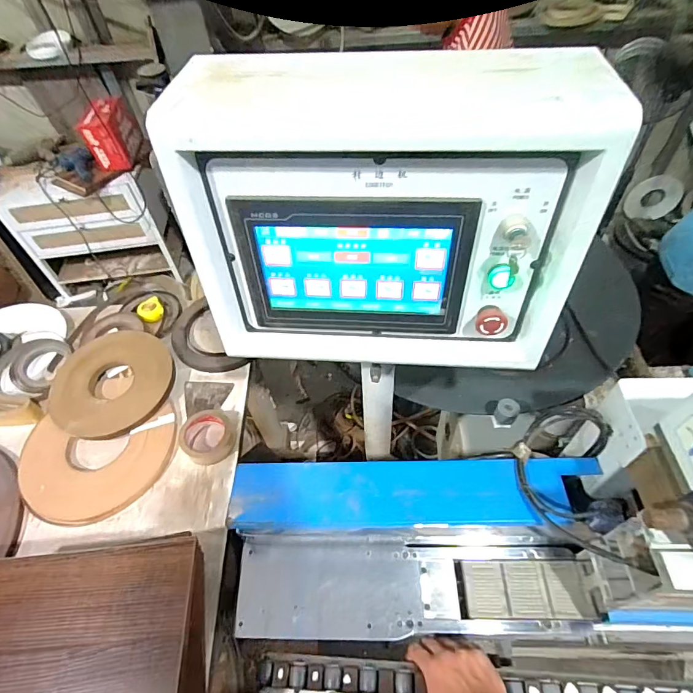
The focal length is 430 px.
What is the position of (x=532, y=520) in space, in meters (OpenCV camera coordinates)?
(0.268, 0.251, 0.617)

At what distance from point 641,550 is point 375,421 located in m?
0.476

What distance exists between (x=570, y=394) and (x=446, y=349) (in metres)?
0.387

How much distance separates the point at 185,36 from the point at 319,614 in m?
1.753

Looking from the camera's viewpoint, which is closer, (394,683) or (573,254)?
(573,254)

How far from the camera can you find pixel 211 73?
444 millimetres

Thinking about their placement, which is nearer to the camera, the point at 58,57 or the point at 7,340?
the point at 7,340

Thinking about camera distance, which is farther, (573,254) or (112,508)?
(112,508)

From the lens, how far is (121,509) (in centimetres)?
78.6

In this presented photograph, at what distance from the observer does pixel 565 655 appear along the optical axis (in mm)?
1176

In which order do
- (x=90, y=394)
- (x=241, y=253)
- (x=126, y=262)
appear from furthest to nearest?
(x=126, y=262), (x=90, y=394), (x=241, y=253)

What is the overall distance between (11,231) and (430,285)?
230.4 centimetres

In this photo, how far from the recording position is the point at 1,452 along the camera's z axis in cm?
85.4

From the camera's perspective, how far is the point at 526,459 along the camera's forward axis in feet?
2.187

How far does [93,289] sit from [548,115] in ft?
8.382

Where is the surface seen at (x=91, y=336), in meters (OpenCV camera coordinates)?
(-0.602, -0.024, 1.012)

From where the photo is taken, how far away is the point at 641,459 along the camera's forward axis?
57.2cm

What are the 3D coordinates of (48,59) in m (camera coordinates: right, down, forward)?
(-1.247, -1.200, 1.788)

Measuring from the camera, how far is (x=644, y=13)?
162.6 cm

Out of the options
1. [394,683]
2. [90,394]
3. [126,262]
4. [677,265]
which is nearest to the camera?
[394,683]

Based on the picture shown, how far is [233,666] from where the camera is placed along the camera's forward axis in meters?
1.078

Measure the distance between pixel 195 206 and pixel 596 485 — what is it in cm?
69.8

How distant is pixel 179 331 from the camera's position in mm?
1008
